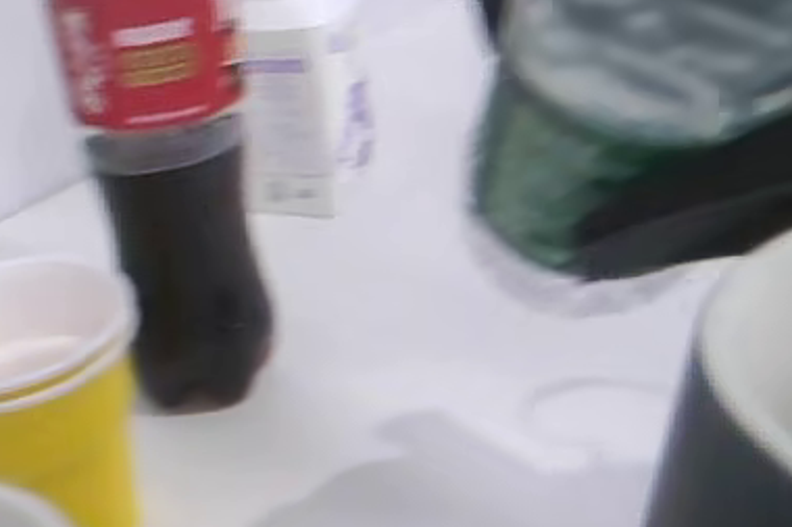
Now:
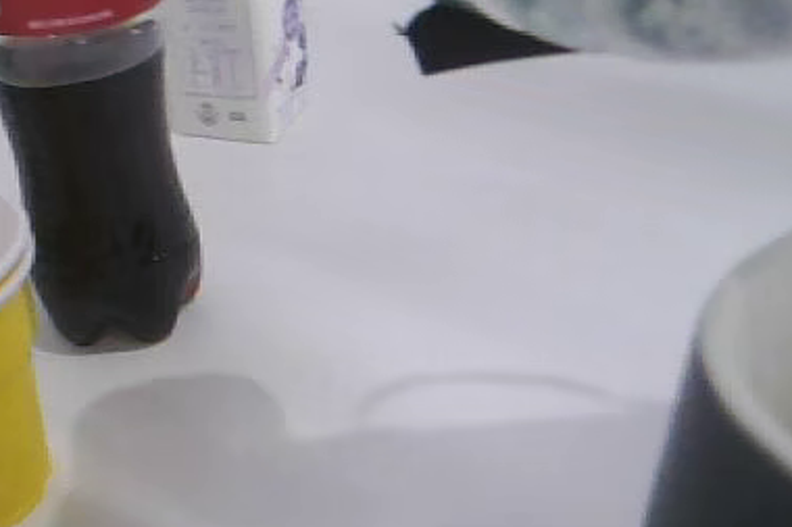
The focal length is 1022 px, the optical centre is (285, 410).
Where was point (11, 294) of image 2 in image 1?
[116, 359]
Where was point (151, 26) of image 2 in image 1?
[236, 117]
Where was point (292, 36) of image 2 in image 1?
[357, 118]
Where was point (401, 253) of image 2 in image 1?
[462, 318]
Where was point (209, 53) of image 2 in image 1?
[280, 136]
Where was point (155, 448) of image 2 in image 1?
[237, 500]
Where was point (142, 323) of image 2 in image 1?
[222, 386]
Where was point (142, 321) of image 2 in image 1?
[222, 384]
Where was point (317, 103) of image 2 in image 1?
[380, 179]
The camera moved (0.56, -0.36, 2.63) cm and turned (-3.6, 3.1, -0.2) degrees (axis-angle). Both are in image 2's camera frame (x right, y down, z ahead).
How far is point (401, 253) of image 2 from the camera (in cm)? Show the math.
In image 1: (462, 318)
Lens distortion: small
Corrected for the turn = (462, 318) rotated by (3.6, -3.1, 0.2) degrees = (407, 254)
Shift in x = 407 - 401 = 6 px, too small to triangulate
Depth: about 40.6 cm
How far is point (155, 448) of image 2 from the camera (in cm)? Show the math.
In image 1: (237, 500)
Lens distortion: small
Corrected for the turn = (237, 500) rotated by (3.6, -3.1, 0.2) degrees = (181, 436)
Shift in x = 181 - 155 = 26 px
Pixels from centre = 181 - 285 = -104 px
Depth = (focal length * move right - pixels from centre * move ahead) / shift = (1022 * 0.56 - (-104) * 2.63) / 26 = (572.32 - (-273.52)) / 26 = 845.84 / 26 = 32.5 cm
